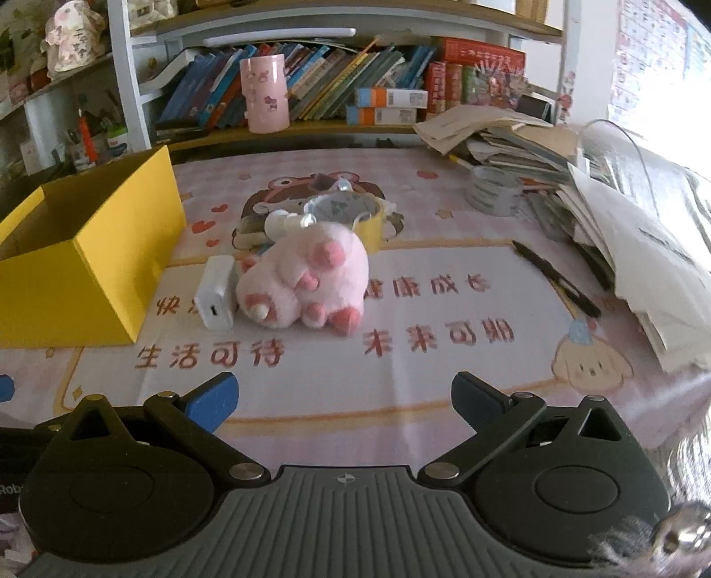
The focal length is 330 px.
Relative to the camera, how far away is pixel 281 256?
24.7 cm

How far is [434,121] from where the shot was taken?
1.854 feet

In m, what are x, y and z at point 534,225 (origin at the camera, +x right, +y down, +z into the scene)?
(0.266, -0.097, 0.401)

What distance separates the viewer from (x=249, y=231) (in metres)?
0.328

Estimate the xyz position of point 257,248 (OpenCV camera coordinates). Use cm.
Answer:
(-9.5, -5.1, 35.5)

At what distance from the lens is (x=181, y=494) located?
0.046 m

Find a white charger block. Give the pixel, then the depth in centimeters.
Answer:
(217, 293), 24.8 centimeters

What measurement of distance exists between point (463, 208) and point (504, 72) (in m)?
0.432

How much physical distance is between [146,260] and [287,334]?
0.555 feet

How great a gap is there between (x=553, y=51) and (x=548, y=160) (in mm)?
597

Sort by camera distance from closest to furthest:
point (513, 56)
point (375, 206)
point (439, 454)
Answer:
point (439, 454) < point (375, 206) < point (513, 56)

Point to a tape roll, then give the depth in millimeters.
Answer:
(493, 193), 398 millimeters

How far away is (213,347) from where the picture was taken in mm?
259

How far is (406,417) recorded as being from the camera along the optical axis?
0.700 ft

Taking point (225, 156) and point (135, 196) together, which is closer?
point (135, 196)

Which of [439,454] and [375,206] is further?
[375,206]

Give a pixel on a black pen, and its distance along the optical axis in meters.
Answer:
(555, 278), 0.312 meters

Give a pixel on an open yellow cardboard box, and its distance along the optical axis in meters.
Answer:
(84, 262), 0.191 meters

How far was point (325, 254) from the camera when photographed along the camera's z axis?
22.8 centimetres

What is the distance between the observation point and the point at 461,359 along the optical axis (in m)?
0.247

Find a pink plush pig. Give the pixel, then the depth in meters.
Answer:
(306, 275), 0.236 meters

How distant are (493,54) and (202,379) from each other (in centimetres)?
82.1

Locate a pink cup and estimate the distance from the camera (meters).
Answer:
(264, 93), 0.534 meters
